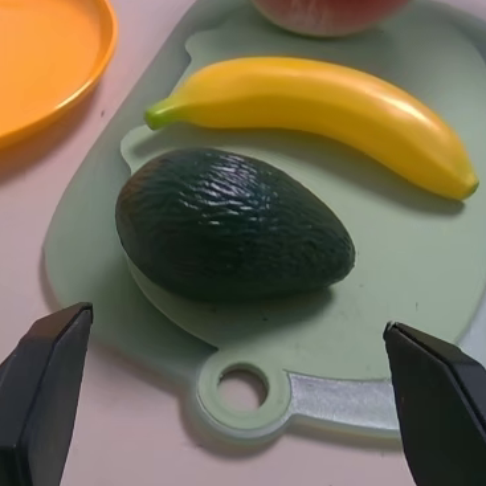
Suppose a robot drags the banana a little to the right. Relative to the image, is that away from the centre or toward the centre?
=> away from the centre
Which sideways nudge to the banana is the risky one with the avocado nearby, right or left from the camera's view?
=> left
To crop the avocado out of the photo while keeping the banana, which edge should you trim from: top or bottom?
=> bottom
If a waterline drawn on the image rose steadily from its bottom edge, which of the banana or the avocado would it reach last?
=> the banana
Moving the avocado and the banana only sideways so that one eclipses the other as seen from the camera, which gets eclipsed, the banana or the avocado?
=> the banana
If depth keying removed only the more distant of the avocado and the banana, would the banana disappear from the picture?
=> yes
